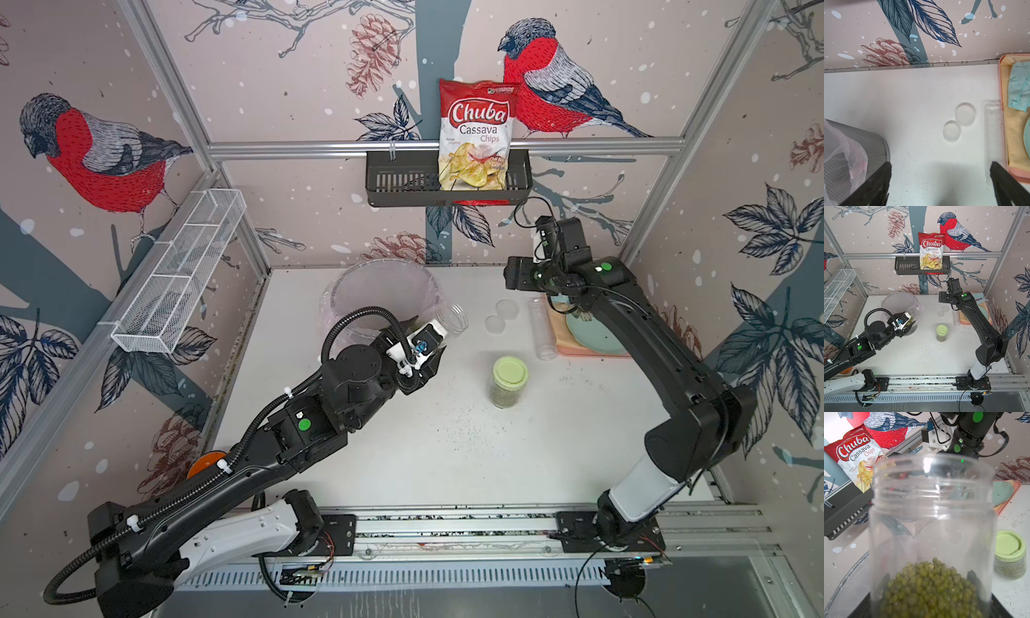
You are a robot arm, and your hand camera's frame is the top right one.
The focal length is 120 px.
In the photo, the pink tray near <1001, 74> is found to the right of the gripper.
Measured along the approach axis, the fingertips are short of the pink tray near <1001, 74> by 342 mm.
